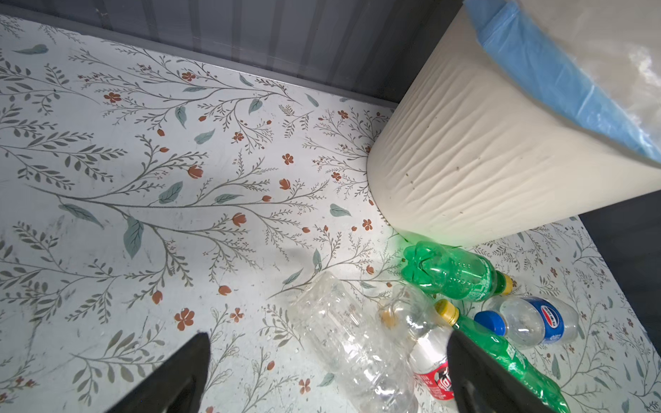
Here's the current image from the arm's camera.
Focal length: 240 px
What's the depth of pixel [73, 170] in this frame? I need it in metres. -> About 0.234 m.
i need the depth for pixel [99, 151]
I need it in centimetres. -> About 25.0 cm.
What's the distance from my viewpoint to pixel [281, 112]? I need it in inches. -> About 14.5 in.
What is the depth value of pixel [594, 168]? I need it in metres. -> About 0.178 m.
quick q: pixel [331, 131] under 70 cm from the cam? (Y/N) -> Y.
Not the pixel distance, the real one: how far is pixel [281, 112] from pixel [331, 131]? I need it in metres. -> About 0.083 m.
